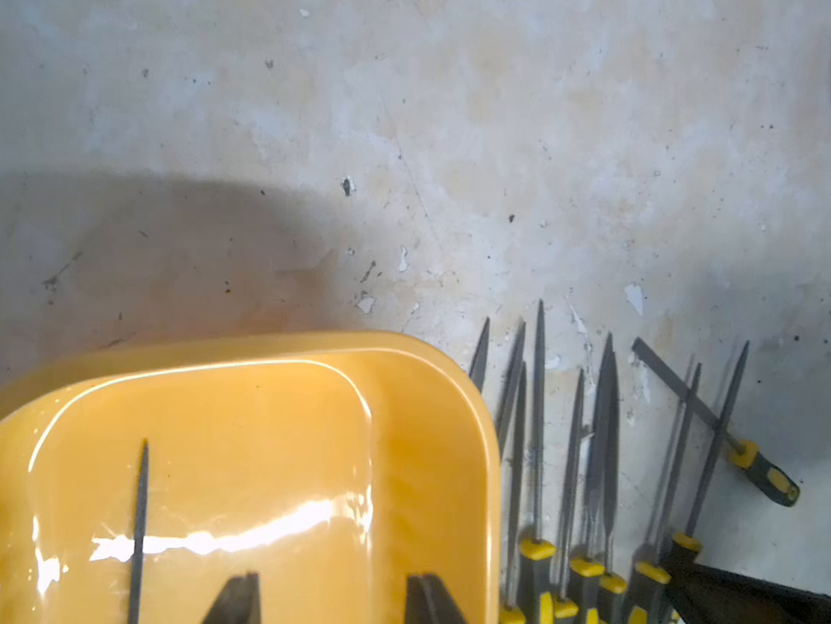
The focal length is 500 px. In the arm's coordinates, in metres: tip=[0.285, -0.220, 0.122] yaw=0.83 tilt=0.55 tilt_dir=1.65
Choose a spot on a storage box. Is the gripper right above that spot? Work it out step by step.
Storage box: at (267, 408)
Where the gripper would land: (236, 431)
Gap right in the picture ~ 0.012 m
Gap up in the picture ~ 0.007 m
Picture right, in the arm's axes = (cos(yaw), sin(yaw)) = (cos(0.83), sin(0.83)) = (0.675, 0.738)
Picture up, in the arm's axes = (-sin(yaw), cos(yaw)) = (-0.738, 0.675)
Move = gap right * picture right + gap up * picture up = 0.012 * (0.675, 0.738) + 0.007 * (-0.738, 0.675) = (0.003, 0.014) m
New position = tip + move = (0.285, -0.220) + (0.003, 0.014) = (0.288, -0.206) m
Distance to move = sqrt(0.003**2 + 0.014**2) = 0.014 m
Lined up (within 0.02 m)? 0.014 < 0.02, so yes
